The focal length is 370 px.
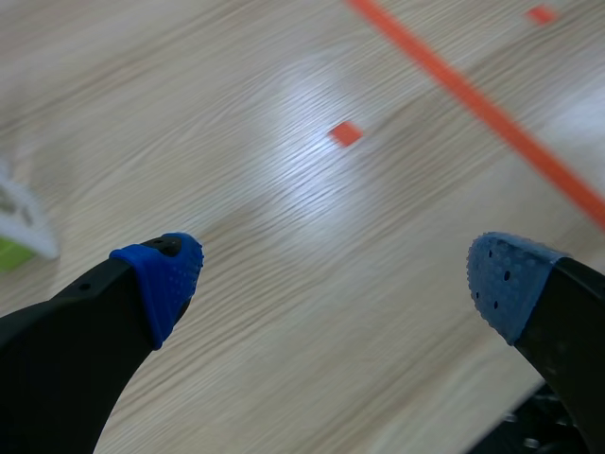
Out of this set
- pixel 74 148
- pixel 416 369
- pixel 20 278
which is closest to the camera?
pixel 416 369

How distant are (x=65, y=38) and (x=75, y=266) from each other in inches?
9.26

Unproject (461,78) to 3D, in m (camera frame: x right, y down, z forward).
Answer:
(0.133, -0.133, 0.316)

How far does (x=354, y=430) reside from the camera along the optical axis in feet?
0.739

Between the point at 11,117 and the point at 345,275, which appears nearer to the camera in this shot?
the point at 345,275

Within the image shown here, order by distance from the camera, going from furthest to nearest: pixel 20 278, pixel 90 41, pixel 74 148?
pixel 90 41 → pixel 74 148 → pixel 20 278

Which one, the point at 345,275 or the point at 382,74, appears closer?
the point at 345,275

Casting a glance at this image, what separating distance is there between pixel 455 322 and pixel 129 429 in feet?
0.719

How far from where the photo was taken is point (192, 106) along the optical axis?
31.7 centimetres

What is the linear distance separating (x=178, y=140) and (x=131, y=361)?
24.9 cm

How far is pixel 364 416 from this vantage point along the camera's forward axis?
22.8 centimetres

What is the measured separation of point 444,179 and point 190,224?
0.196 meters

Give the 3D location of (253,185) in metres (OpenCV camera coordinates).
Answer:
(-0.040, -0.037, 0.288)

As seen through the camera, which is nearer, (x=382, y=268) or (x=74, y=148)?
(x=382, y=268)

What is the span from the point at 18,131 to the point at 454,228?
1.204 ft

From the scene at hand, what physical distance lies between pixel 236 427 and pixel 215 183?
0.173m

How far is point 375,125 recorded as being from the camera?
0.303 meters

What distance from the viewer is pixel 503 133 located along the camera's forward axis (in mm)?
295

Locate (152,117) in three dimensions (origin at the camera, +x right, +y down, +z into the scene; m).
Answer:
(-0.130, -0.099, 0.315)

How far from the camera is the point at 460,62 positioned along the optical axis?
32.2 centimetres

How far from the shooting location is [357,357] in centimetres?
24.0

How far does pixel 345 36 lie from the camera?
1.106 ft

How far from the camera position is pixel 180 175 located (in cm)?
29.4
